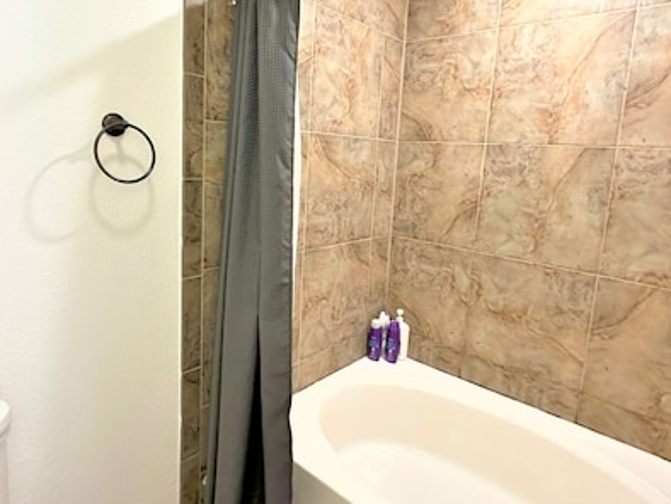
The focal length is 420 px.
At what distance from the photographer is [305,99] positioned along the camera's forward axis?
1471 millimetres

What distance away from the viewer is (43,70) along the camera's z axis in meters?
0.89

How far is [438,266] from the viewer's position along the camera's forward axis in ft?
6.35

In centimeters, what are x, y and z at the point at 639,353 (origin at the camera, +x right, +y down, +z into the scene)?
(102, 33, 153)

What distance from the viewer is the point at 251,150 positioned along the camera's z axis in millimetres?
1176

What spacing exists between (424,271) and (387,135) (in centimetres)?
64

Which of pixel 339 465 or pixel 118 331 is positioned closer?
pixel 118 331

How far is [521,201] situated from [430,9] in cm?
91

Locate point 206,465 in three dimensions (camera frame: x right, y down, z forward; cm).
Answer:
(-44, 71, 148)

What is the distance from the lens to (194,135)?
119 cm

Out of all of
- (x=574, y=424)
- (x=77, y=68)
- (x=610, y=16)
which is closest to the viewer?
(x=77, y=68)

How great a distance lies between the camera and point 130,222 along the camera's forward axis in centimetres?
112

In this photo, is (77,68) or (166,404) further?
(166,404)

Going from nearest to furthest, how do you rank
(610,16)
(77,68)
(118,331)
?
(77,68), (118,331), (610,16)

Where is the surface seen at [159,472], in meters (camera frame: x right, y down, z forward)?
(-0.56, 0.68, 1.38)

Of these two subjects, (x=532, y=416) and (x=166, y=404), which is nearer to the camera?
(x=166, y=404)

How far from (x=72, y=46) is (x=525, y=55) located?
1503mm

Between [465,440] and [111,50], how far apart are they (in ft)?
6.18

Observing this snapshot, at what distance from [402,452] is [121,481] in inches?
45.2

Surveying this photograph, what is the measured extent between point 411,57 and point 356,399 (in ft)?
5.01

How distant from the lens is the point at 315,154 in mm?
1563

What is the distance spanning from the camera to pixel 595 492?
5.11ft

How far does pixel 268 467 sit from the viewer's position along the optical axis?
1345 millimetres
